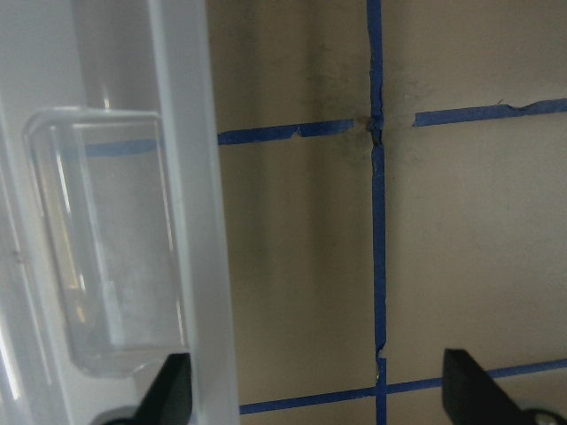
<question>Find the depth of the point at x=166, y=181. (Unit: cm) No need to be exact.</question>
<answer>30 centimetres</answer>
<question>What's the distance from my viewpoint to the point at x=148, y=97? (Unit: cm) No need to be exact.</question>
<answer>29 centimetres</answer>
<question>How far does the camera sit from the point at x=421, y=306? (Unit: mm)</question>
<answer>355 millimetres</answer>
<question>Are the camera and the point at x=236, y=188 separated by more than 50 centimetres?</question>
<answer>No</answer>
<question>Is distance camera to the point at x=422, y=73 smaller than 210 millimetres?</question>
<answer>No</answer>
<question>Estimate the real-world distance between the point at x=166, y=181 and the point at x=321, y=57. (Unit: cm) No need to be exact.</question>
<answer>14 centimetres</answer>
